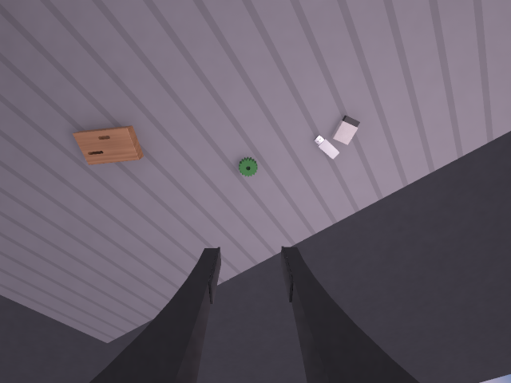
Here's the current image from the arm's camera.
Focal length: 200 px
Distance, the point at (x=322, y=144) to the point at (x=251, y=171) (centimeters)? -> 12.7 cm
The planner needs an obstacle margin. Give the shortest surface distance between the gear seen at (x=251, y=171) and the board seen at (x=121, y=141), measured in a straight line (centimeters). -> 15.8 cm
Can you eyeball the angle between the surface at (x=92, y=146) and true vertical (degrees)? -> 90 degrees
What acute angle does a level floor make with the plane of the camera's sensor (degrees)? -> 29 degrees
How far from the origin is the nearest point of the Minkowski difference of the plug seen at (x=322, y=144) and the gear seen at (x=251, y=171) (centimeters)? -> 10.2 cm
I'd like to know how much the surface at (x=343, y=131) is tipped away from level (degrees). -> 1 degree
